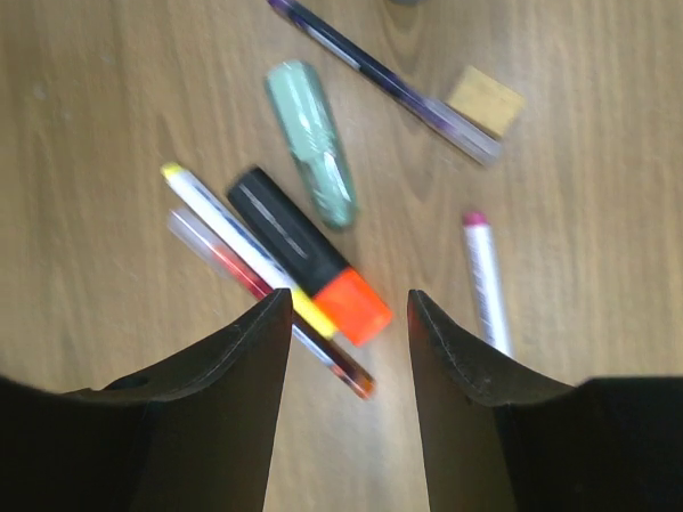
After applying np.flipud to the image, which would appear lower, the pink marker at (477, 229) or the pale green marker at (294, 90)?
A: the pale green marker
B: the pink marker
A: the pale green marker

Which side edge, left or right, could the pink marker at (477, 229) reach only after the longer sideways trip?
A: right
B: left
B: left

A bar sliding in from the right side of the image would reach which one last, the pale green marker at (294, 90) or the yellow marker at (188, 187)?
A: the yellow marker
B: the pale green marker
A: the yellow marker

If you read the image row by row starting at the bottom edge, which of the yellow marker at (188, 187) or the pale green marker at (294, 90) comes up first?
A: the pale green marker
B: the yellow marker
B: the yellow marker

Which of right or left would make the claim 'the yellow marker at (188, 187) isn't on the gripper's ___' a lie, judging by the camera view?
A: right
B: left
B: left

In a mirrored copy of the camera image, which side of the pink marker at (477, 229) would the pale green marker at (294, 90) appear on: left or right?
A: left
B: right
B: right

